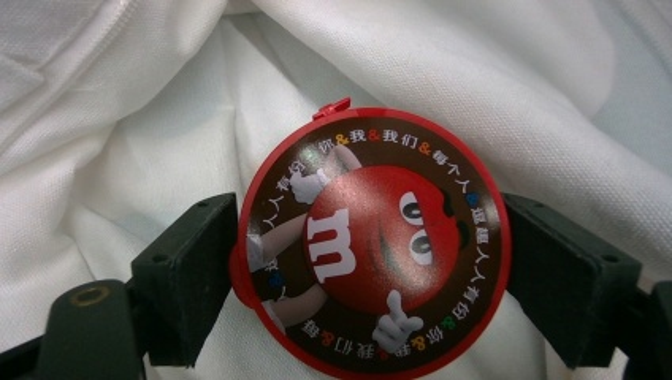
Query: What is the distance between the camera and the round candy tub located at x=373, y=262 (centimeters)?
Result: 7.6 centimeters.
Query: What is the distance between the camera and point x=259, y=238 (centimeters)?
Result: 7.8 centimeters.
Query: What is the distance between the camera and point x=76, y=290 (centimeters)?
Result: 6.1 centimeters.
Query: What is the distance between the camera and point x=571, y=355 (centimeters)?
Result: 6.6 centimeters.
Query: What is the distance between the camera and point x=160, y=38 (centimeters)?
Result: 11.4 centimeters.
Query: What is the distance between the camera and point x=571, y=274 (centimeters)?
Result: 6.5 centimeters.
